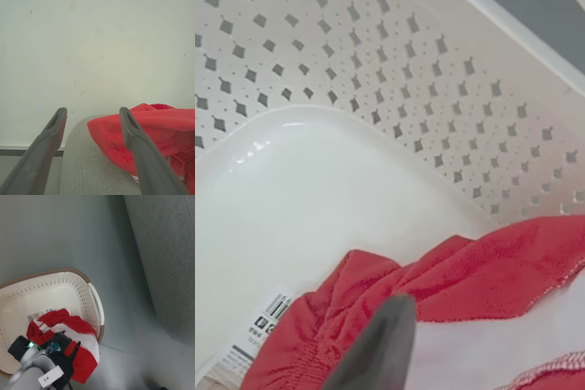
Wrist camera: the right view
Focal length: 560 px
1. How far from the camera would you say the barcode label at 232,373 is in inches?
10.5
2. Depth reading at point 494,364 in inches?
7.0
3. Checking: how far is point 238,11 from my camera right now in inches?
9.9
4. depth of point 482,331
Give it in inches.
7.7
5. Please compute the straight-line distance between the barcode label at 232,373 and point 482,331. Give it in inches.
5.1
